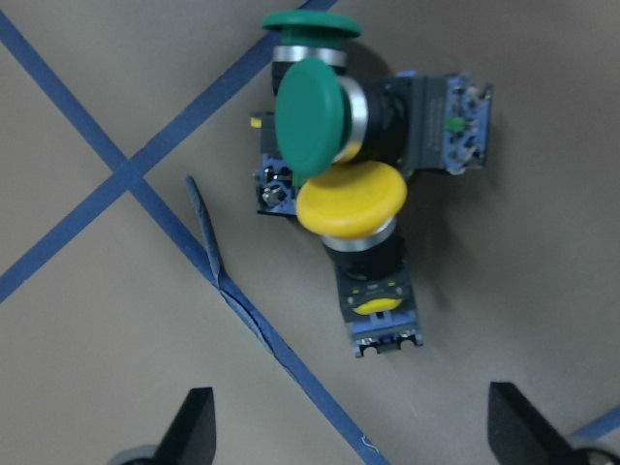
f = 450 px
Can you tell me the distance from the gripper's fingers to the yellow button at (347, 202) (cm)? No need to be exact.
7 cm, roughly.
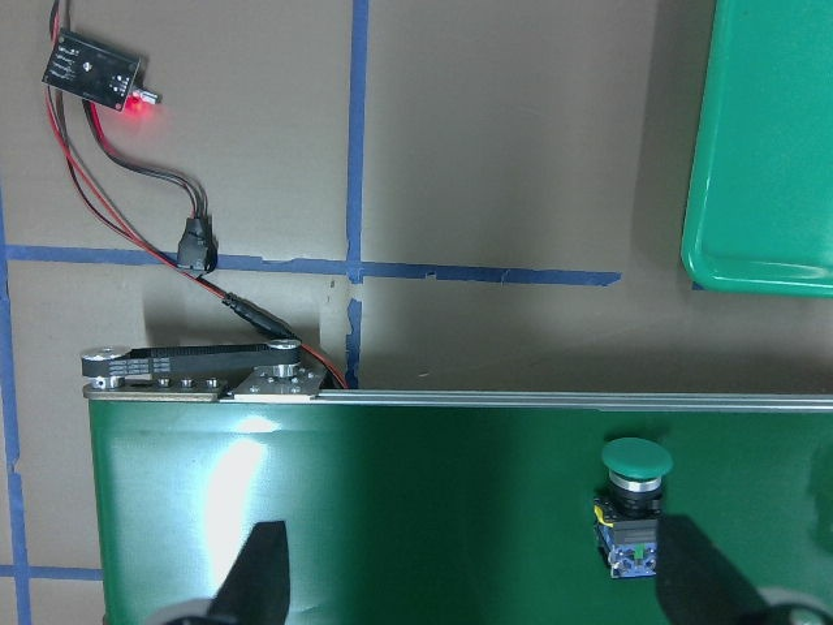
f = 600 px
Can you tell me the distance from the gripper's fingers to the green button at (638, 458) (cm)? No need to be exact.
22 cm, roughly.
